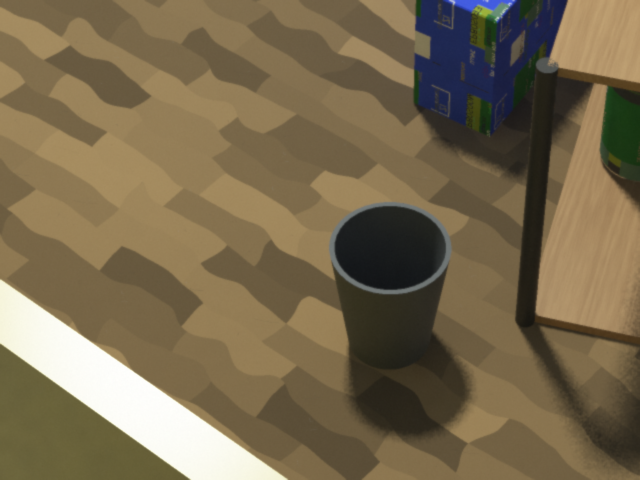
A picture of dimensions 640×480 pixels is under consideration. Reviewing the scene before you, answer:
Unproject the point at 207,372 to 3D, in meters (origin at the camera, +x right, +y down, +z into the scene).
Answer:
(-0.067, 0.079, 1.295)

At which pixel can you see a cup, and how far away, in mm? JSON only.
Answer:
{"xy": [389, 263], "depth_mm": 1299}

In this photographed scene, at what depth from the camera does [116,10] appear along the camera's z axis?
4.938ft

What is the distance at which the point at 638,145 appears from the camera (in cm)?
135.3

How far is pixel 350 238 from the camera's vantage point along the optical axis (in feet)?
4.176

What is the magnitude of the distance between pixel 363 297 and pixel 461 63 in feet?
0.721

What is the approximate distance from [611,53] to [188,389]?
32.4cm

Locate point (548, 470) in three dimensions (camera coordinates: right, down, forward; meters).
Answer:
(0.131, 0.132, 1.245)

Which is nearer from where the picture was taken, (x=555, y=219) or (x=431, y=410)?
(x=431, y=410)

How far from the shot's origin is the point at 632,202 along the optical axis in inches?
53.99

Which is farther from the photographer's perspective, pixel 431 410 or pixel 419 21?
pixel 419 21

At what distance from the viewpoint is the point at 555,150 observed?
141.1 cm

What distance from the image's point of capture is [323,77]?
145.9 centimetres

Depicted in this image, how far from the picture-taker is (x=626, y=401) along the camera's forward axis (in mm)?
1276

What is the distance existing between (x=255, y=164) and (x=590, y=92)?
23.0 cm

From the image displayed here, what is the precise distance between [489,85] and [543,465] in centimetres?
26.7

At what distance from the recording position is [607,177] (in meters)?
1.386
